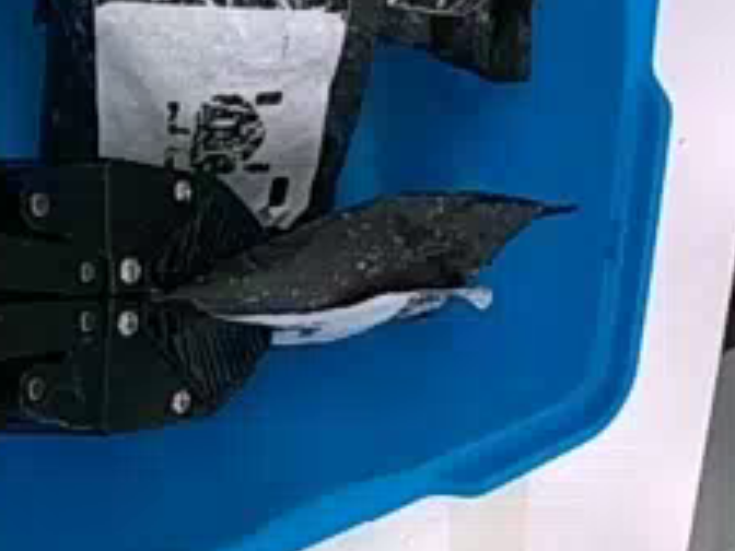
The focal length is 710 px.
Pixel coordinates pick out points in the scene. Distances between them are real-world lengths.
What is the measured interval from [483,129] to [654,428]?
9.32 inches

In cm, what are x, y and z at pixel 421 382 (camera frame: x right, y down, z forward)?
(1.9, 3.7, 24.5)

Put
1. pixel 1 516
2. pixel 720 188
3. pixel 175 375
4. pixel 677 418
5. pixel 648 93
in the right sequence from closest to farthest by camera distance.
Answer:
pixel 175 375 < pixel 1 516 < pixel 648 93 < pixel 720 188 < pixel 677 418

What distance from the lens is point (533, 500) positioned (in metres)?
0.36

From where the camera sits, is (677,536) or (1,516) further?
(677,536)

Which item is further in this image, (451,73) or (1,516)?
(451,73)

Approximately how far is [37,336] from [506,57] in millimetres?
154

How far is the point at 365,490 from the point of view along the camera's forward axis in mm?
206

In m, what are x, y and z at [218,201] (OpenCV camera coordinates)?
(-0.035, -0.018, 0.180)

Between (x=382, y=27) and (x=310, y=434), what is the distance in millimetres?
122

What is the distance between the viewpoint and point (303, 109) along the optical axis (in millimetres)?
196

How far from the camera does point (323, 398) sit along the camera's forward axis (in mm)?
235

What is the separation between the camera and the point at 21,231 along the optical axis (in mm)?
144

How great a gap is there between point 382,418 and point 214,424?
50mm

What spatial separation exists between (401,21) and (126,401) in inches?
4.89

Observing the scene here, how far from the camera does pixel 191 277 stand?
170mm

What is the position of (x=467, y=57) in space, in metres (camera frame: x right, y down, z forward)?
(0.032, -0.068, 0.221)

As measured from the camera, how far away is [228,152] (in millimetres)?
195

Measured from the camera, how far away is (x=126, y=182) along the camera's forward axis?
0.500 ft

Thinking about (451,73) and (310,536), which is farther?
(451,73)

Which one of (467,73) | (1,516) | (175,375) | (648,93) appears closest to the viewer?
(175,375)

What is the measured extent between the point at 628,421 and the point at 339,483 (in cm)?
23.3

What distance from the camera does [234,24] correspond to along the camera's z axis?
0.570 feet
